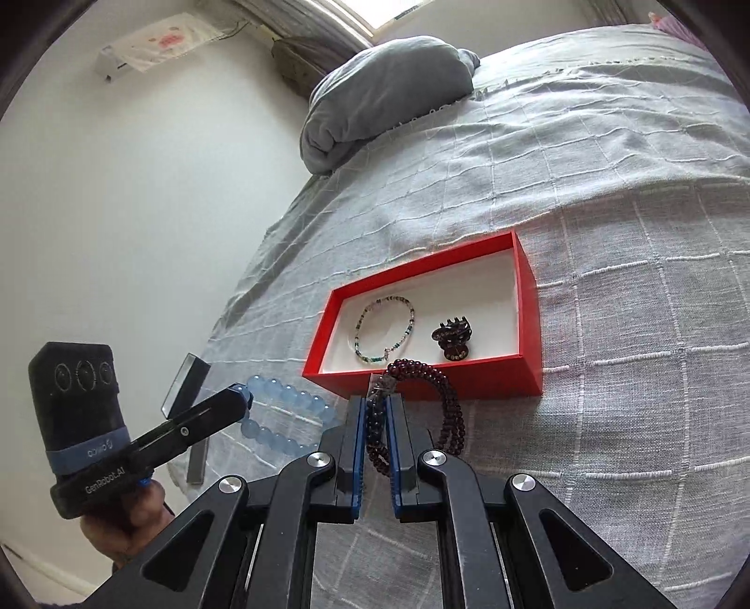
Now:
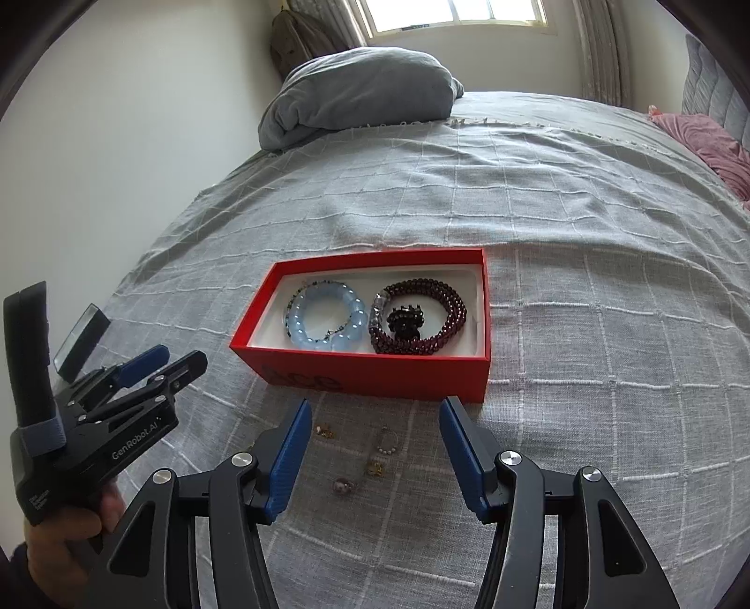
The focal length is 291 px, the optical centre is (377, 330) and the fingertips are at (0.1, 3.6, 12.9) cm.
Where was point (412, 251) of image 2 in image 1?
[457, 247]
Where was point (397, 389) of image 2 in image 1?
[454, 392]
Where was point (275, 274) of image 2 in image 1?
[335, 300]
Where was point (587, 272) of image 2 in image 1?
[640, 222]
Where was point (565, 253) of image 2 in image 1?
[612, 206]
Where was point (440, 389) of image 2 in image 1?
[493, 388]
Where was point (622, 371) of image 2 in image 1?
[692, 335]
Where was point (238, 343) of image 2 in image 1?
[310, 371]
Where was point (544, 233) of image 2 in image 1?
[586, 190]
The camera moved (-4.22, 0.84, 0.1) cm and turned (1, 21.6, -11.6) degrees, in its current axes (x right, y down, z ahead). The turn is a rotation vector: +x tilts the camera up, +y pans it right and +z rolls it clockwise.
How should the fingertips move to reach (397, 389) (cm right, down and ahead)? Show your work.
Match in image 1: (454, 392)
Lens distortion: small
Corrected for the turn = (454, 392) rotated by (-1, -21.6, 11.6) degrees = (329, 399)
Shift in x = 329 - 397 = -68 px
Pixels from centre = 329 - 377 = -48 px
Depth = (focal length · move right - pixels from centre · move ahead) / shift = (291 · (-4.22) - (-48) · 0.1) / (-68) = (-1228.02 - (-4.8)) / (-68) = -1223.22 / (-68) = 18.0 cm
Right of the camera = (x - centre x) · depth / focal length = (397 - 377) · 18.0 / 291 = 1.2 cm
Down from the camera = (y - centre y) · depth / focal length = (389 - 330) · 18.0 / 291 = 3.6 cm
Offset = (right, down, depth) - fingertips = (1.2, 3.6, 18.0) - (0.1, 3.6, 12.9) = (1.1, 0.0, 5.1) cm
Would closing now pinch that exact spot? no
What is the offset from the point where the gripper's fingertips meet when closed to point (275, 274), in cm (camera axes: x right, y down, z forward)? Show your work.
Match in image 1: (335, 300)
Lens distortion: too large to triangulate
Depth by eye ≈ 24.1 cm
Right of the camera ≈ -9.0 cm
Down from the camera ≈ -4.9 cm
Offset = (right, down, depth) - fingertips = (-9.0, -4.9, 24.1) - (0.1, 3.6, 12.9) = (-9.1, -8.5, 11.2) cm
Would closing now pinch that exact spot? no
